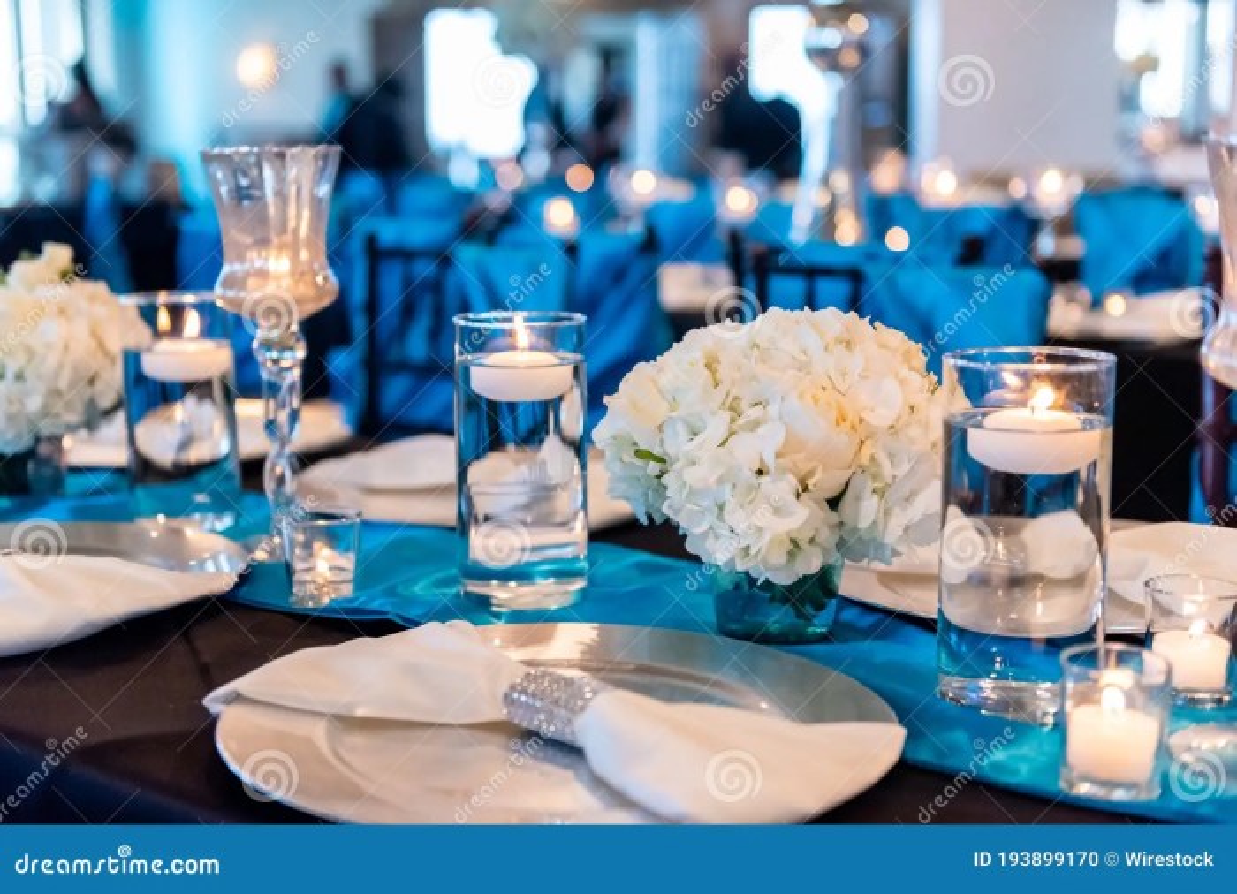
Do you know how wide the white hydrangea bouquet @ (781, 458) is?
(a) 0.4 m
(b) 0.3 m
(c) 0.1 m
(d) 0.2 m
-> d
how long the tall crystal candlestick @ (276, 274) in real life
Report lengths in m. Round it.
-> 0.3 m
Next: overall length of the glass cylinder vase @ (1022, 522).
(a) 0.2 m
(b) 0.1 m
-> a
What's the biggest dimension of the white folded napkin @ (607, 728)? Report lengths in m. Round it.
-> 0.3 m
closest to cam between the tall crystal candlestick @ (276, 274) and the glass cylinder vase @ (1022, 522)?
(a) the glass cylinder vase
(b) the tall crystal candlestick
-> a
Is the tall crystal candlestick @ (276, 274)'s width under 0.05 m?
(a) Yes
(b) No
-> b
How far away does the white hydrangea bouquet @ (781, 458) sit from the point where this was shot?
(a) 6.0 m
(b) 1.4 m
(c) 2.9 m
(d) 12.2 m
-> b
